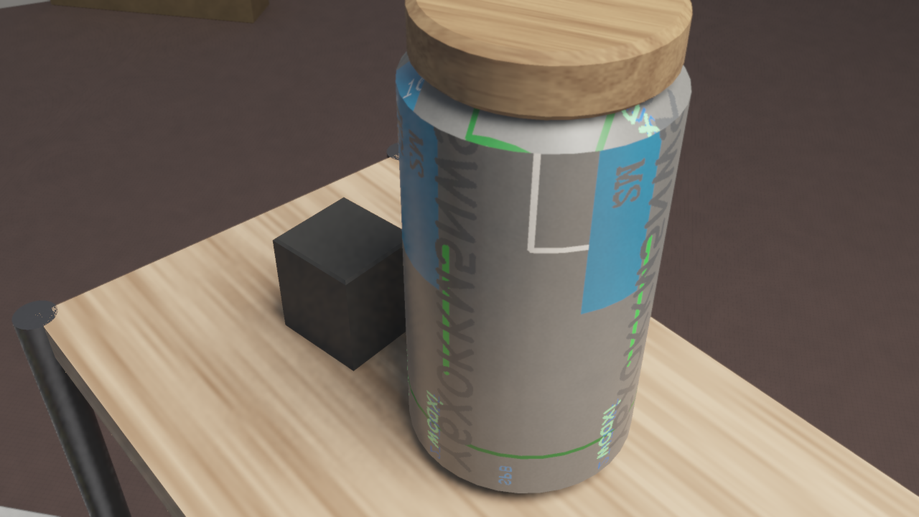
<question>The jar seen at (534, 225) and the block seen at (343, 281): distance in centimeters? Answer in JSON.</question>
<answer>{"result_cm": 9.4}</answer>
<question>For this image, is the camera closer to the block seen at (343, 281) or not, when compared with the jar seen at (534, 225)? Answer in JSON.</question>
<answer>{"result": false}</answer>
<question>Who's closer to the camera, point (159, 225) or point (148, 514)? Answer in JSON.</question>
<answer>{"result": "point (148, 514)"}</answer>
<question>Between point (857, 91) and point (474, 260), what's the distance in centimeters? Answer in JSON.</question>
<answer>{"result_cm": 290.6}</answer>
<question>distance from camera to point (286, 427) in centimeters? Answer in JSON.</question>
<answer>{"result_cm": 28.2}</answer>
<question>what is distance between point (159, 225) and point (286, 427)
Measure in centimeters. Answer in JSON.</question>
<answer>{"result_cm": 211.5}</answer>
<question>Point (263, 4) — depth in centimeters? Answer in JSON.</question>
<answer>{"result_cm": 321.1}</answer>
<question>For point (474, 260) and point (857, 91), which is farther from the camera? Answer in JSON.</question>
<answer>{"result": "point (857, 91)"}</answer>
